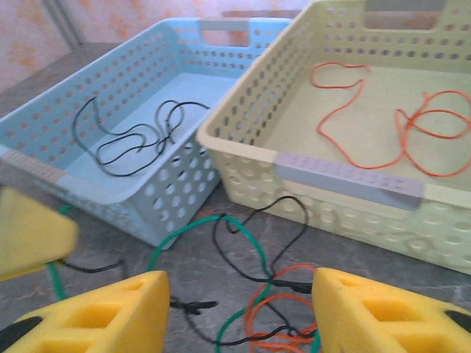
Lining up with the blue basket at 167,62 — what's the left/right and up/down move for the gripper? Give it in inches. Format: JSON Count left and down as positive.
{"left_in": 4, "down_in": -1}

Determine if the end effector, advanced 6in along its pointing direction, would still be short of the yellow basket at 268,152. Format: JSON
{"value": false}

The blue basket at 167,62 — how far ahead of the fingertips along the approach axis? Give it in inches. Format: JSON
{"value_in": 16}

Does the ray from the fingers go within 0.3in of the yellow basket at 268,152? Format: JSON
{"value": false}

